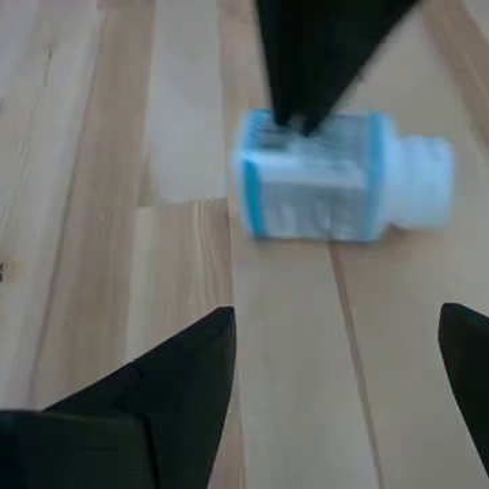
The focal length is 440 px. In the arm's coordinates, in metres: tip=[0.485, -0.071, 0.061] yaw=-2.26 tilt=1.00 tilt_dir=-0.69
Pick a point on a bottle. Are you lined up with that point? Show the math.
Bottle: at (348, 181)
Where the gripper would land if it went straight down: (326, 405)
Gap right in the picture ≈ 0.010 m
Gap up in the picture ≈ 0.073 m
Picture right, in the arm's axes = (cos(yaw), sin(yaw)) = (cos(-2.26), sin(-2.26)) = (-0.636, -0.772)
Picture up, in the arm's axes = (-sin(yaw), cos(yaw)) = (0.772, -0.636)
Move = gap right × picture right + gap up × picture up = 0.010 × (-0.636, -0.772) + 0.073 × (0.772, -0.636) = (0.050, -0.054) m
Goal = tip + move = (0.485, -0.071) + (0.050, -0.054) = (0.535, -0.125) m
Length of the move = √(0.050² + (-0.054)²) = 0.074 m
Lined up (within 0.02 m)? 0.074 ≥ 0.02, so no
